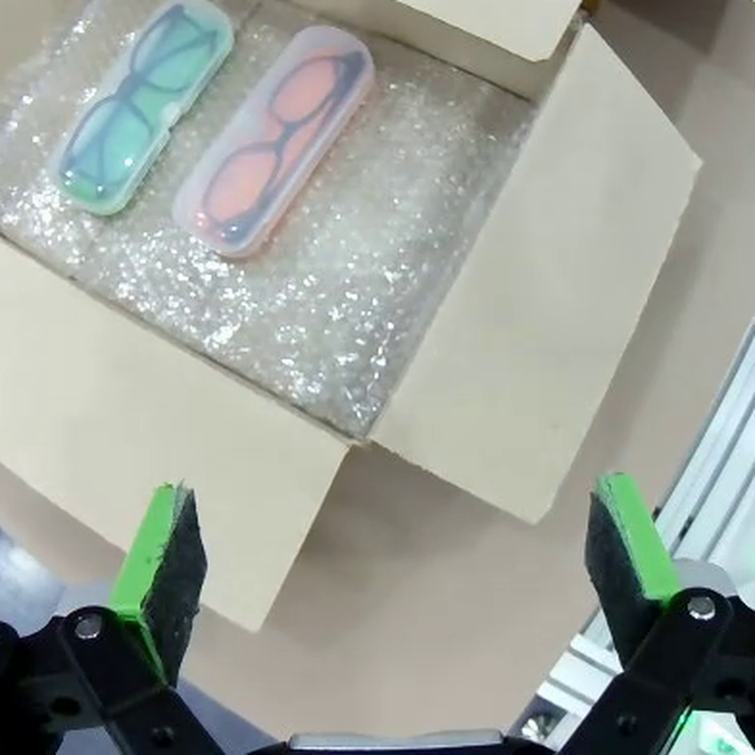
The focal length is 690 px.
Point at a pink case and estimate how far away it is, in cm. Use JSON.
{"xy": [281, 139], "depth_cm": 41.8}
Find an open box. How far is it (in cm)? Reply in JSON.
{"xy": [81, 390], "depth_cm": 32.9}
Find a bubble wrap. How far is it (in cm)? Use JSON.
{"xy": [350, 285], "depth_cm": 42.5}
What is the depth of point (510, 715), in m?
0.372
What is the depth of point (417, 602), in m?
0.386
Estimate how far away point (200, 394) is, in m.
0.309
